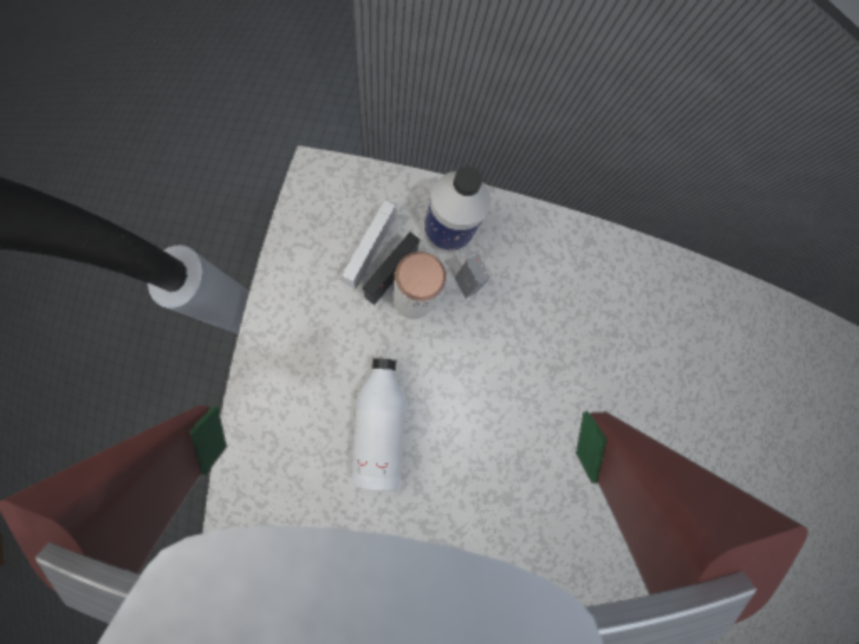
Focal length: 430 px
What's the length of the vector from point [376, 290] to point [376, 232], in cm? 8.0
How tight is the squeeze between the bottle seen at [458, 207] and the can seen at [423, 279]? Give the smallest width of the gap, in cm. 5.0
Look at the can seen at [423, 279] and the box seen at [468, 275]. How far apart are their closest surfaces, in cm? 3.7
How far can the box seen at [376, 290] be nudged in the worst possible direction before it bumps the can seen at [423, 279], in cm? 0.9
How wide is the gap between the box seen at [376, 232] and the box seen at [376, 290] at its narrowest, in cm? 1.6
